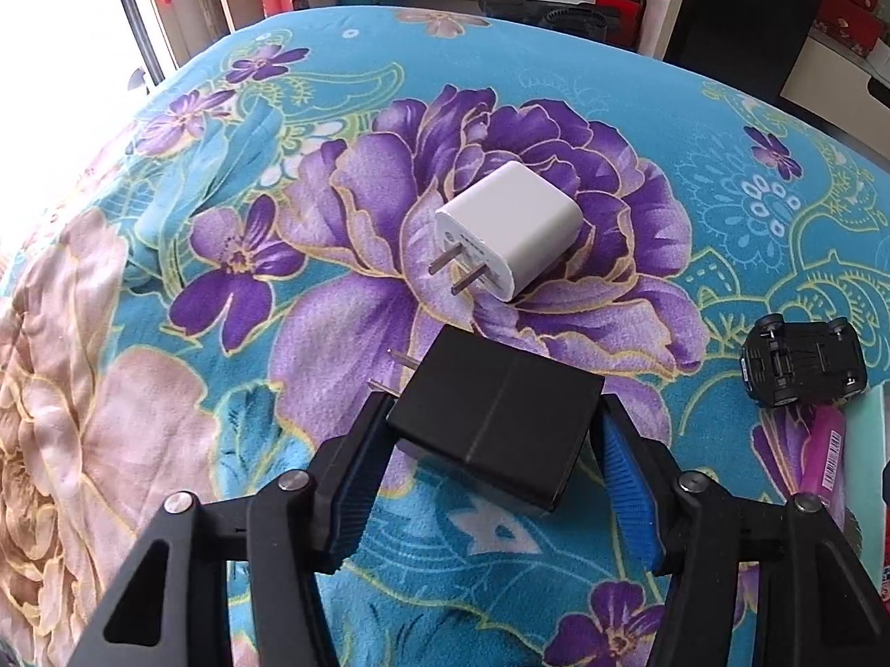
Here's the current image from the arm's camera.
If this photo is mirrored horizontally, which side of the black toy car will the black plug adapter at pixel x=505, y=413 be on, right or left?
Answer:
right
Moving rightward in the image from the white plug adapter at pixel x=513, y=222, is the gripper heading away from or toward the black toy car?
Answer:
toward
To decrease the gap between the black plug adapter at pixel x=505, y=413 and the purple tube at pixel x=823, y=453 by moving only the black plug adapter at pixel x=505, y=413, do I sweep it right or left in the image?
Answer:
right
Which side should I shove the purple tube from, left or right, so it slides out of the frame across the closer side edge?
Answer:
left
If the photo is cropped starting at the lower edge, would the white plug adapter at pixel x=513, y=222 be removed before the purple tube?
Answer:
no
